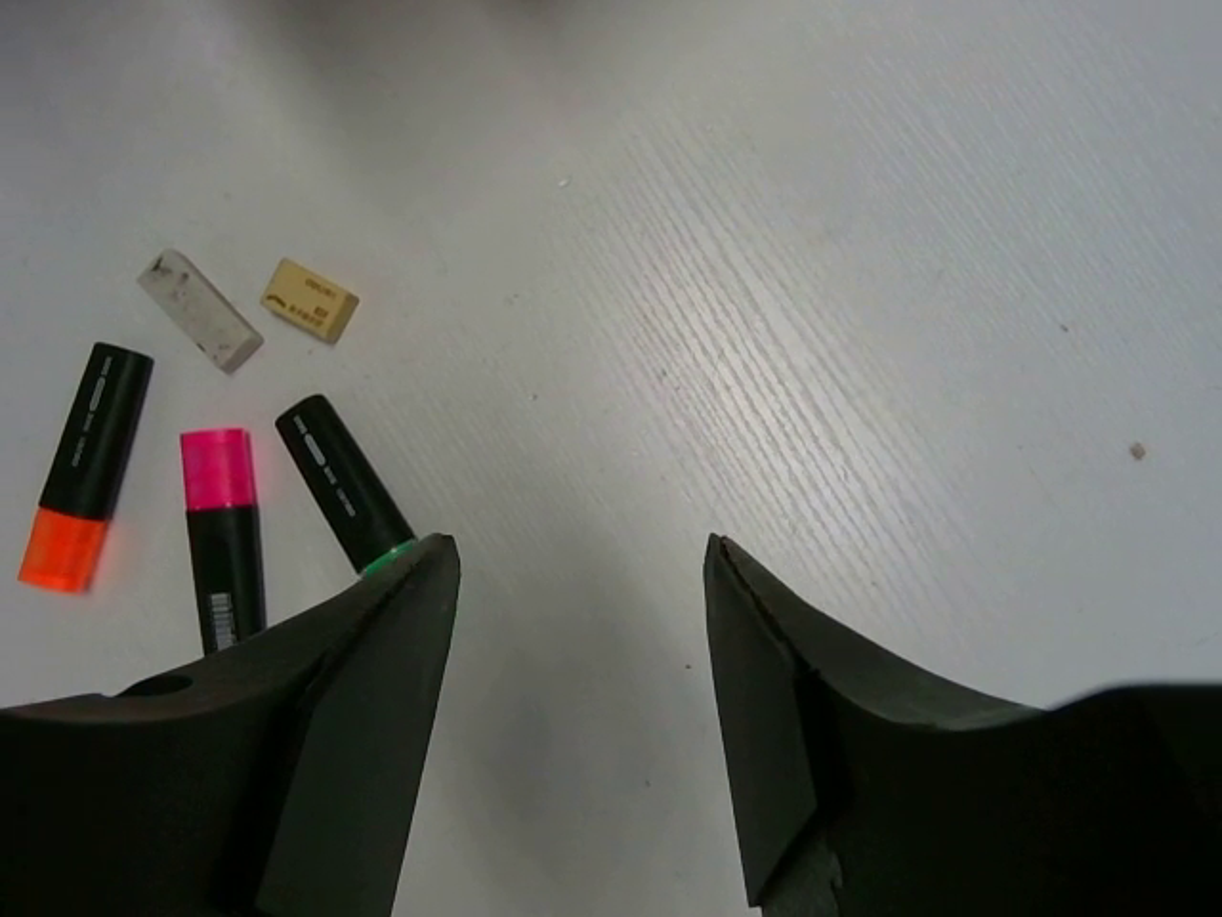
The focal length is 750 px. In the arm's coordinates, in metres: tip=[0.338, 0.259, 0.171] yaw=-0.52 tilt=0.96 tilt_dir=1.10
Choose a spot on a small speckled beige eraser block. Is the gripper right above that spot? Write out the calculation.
Small speckled beige eraser block: at (302, 297)
Where the gripper would land: (622, 540)
Gap right in the picture: about -0.130 m
Gap up in the picture: about 0.098 m
Picture right, in the arm's axes = (cos(yaw), sin(yaw)) = (cos(-0.52), sin(-0.52)) = (0.868, -0.497)
Picture up, in the arm's axes = (-sin(yaw), cos(yaw)) = (0.497, 0.868)
Move = gap right * picture right + gap up * picture up = -0.130 * (0.868, -0.497) + 0.098 * (0.497, 0.868) = (-0.064, 0.150) m
Target = tip + move = (0.338, 0.259) + (-0.064, 0.150) = (0.274, 0.409) m
Distance to move = sqrt((-0.064)^2 + 0.150^2) = 0.163 m
Lined up (within 0.02 m)? 0.163 >= 0.02, so no
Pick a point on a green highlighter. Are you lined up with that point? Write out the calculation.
Green highlighter: at (354, 501)
Where the gripper would land: (622, 540)
Gap right in the picture: about -0.106 m
Gap up in the picture: about 0.014 m
Picture right, in the arm's axes = (cos(yaw), sin(yaw)) = (cos(-0.52), sin(-0.52)) = (0.868, -0.497)
Picture up, in the arm's axes = (-sin(yaw), cos(yaw)) = (0.497, 0.868)
Move = gap right * picture right + gap up * picture up = -0.106 * (0.868, -0.497) + 0.014 * (0.497, 0.868) = (-0.085, 0.065) m
Target = tip + move = (0.338, 0.259) + (-0.085, 0.065) = (0.253, 0.324) m
Distance to move = sqrt((-0.085)^2 + 0.065^2) = 0.107 m
Lined up (within 0.02 m)? 0.107 >= 0.02, so no
